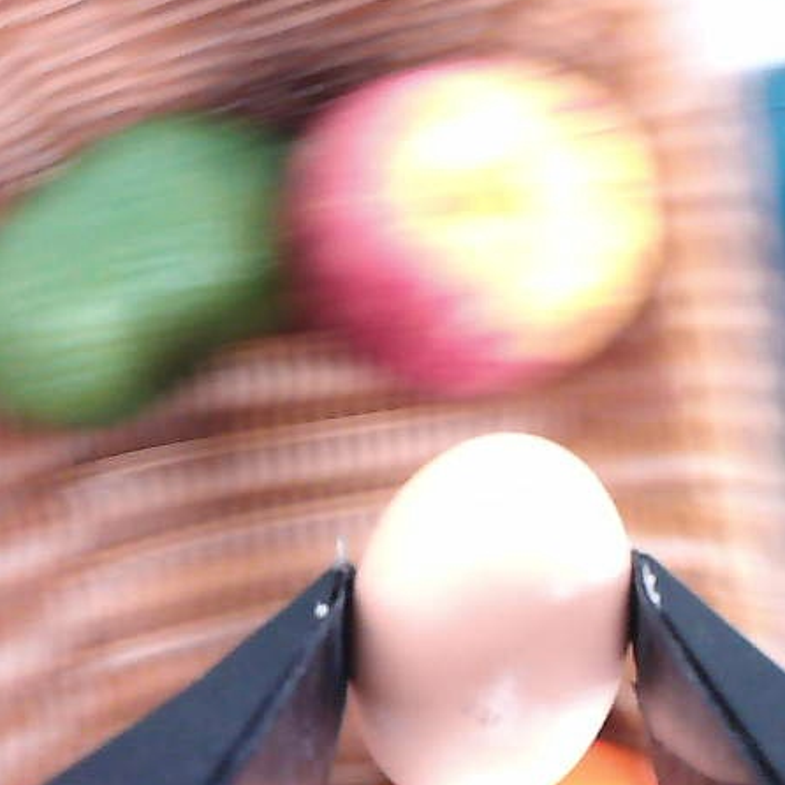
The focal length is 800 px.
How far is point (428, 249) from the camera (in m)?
0.153
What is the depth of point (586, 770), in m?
0.175
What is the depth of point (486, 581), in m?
0.102
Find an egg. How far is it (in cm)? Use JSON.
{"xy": [491, 625], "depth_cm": 10.2}
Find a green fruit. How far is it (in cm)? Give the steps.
Pixel: (108, 289)
Edge pixels: (63, 164), (191, 369)
Span in the image = √((191 - 63)² + (369 - 164)²) = 242 px
Physical span ≈ 5.0 cm
Depth = focal length × physical span / span in the image = 800 × 5.0 / 242 = 16.5 cm
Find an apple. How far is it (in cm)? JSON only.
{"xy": [476, 227], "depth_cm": 15.5}
